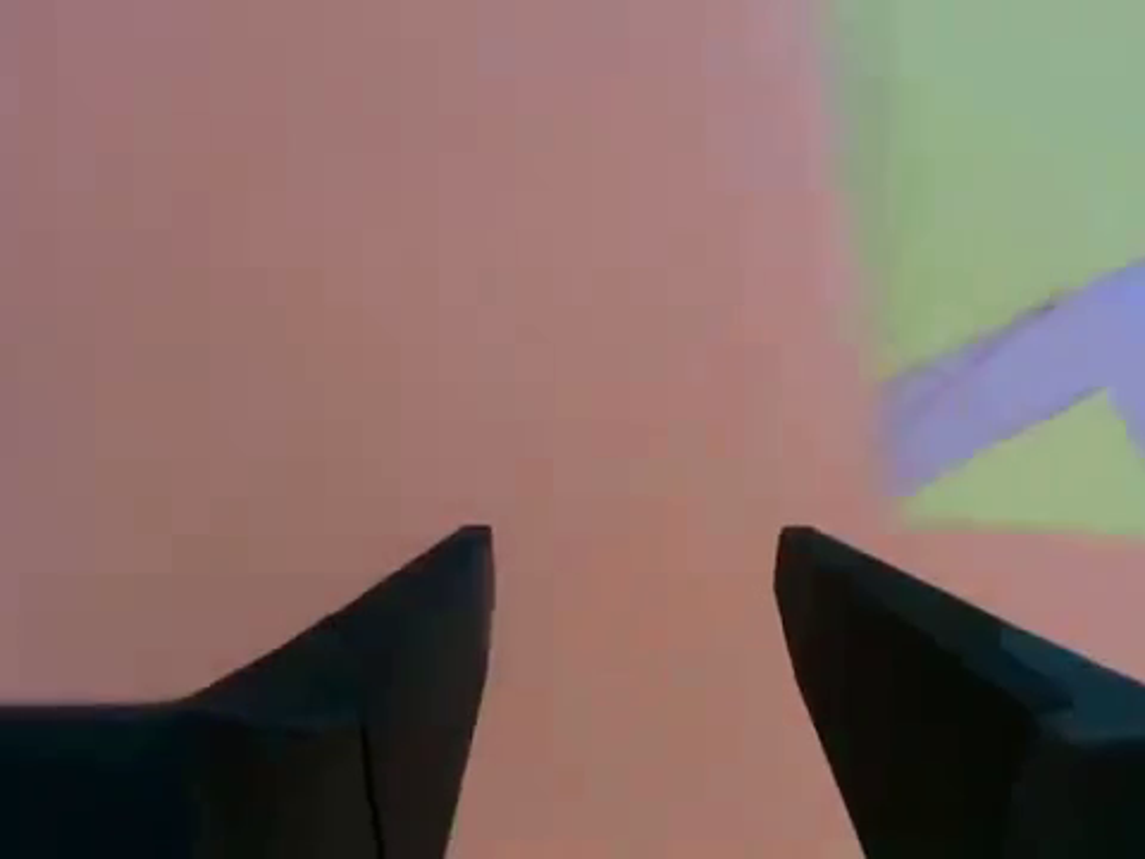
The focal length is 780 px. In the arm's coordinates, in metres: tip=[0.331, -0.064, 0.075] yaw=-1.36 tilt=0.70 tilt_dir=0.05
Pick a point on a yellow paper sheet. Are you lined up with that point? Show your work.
Yellow paper sheet: pixel (1065, 478)
Spot straight below the gripper: (560, 629)
Error right in the picture: about 0.142 m
Error up in the picture: about 0.042 m
Picture right, in the arm's axes = (cos(yaw), sin(yaw)) = (cos(-1.36), sin(-1.36)) = (0.209, -0.978)
Picture up, in the arm's axes = (-sin(yaw), cos(yaw)) = (0.978, 0.209)
Move = error right * picture right + error up * picture up = 0.142 * (0.209, -0.978) + 0.042 * (0.978, 0.209) = (0.071, -0.130) m
New position = tip + move = (0.331, -0.064) + (0.071, -0.130) = (0.402, -0.194) m
Length of the move = sqrt(0.071^2 + (-0.130)^2) = 0.148 m
Lined up (within 0.02 m)? 0.148 >= 0.02, so no
